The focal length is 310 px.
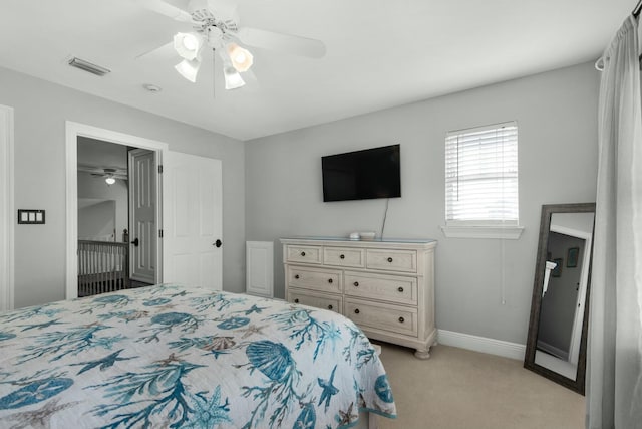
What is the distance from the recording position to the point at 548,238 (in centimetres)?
256

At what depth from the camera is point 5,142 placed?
250 cm

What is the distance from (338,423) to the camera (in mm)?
1308

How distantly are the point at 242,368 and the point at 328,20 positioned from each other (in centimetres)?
197

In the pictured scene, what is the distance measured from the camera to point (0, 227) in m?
2.45

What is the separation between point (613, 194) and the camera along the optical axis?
58.7 inches

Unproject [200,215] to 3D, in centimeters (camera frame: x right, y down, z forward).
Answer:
(-154, 1, 400)

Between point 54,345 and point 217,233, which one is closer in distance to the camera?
point 54,345

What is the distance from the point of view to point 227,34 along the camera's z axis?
1.83m

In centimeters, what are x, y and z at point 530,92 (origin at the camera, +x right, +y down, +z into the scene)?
(179, -104, 267)

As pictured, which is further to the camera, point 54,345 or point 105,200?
point 105,200

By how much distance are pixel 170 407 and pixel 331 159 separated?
10.3 ft

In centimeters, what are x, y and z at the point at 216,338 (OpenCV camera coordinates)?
(-43, 51, 129)

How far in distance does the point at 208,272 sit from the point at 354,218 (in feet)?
6.66

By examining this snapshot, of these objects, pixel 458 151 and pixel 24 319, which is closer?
pixel 24 319

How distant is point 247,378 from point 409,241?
7.23ft

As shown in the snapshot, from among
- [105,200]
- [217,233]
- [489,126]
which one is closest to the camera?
[489,126]

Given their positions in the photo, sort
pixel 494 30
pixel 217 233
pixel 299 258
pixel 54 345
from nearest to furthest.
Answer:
1. pixel 54 345
2. pixel 494 30
3. pixel 299 258
4. pixel 217 233

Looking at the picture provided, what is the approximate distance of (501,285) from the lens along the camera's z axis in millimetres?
2809

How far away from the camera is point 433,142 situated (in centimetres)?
314

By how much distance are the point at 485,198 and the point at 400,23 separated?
1.71 metres

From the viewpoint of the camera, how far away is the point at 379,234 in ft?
11.3

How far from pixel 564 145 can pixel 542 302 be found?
50.8 inches
